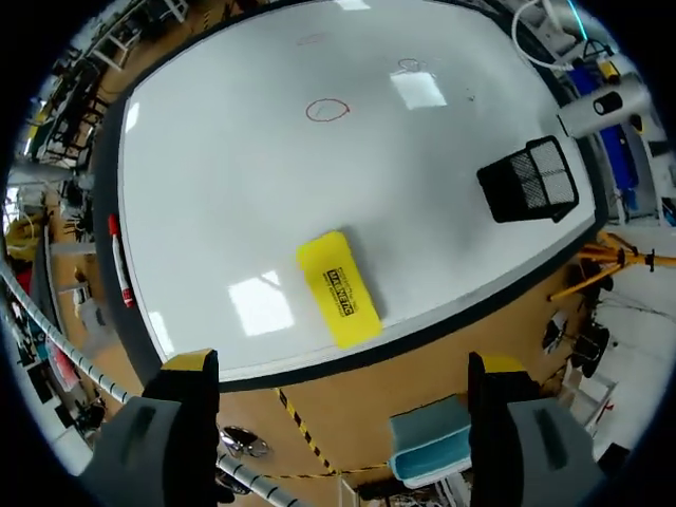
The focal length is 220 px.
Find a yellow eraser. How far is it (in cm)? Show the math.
Location: (334, 280)
Opposite edges: (317, 238), (361, 341)
Size in the image = sqrt((361 - 317)**2 + (341 - 238)**2) = 112 px
Physical size ~ 10.8 cm
Depth = focal length * physical size / size in the image = 220 * 10.8 / 112 = 21.2 cm
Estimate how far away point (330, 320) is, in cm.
20.5
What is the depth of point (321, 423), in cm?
107.5
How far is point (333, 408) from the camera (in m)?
1.07
